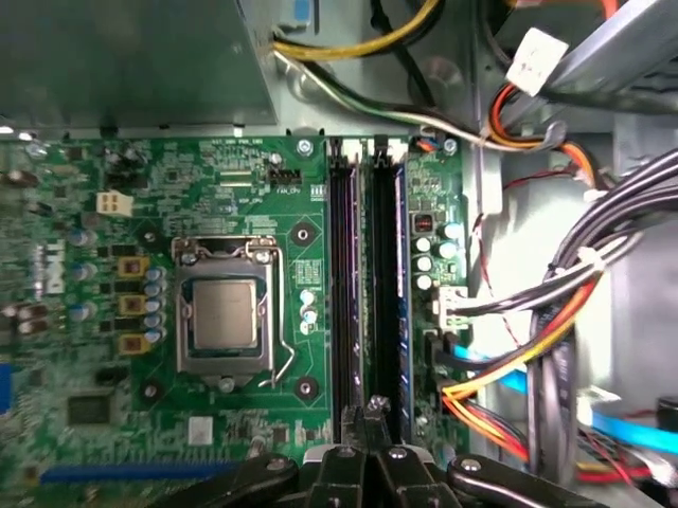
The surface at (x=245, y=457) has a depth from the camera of 20.2cm.
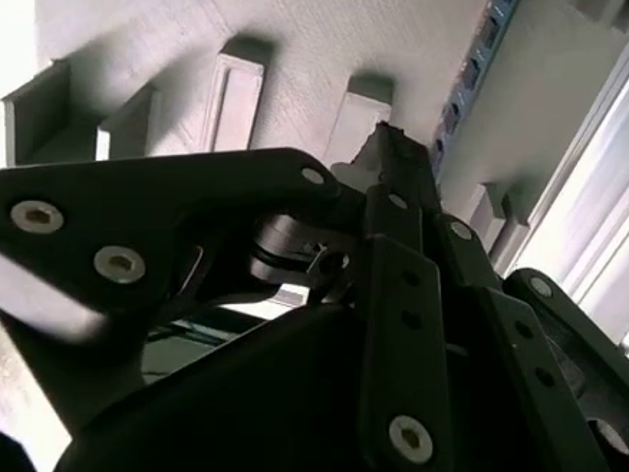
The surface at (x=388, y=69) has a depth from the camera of 20.4cm.
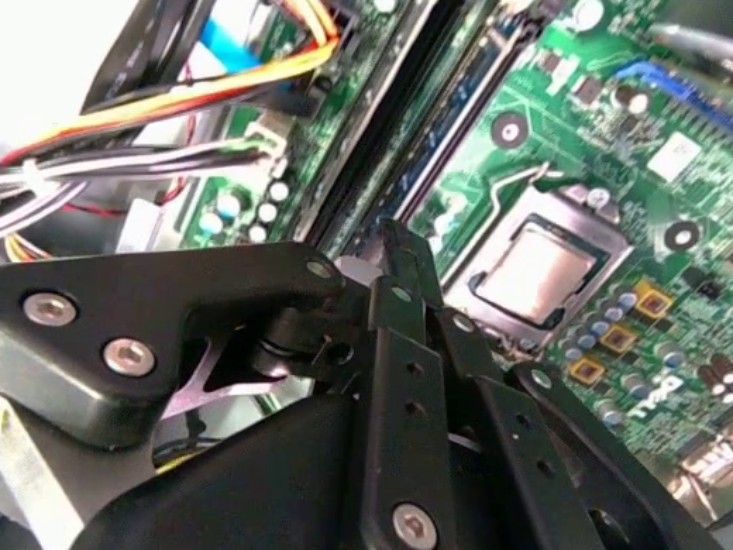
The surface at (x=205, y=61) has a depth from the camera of 15.5cm.
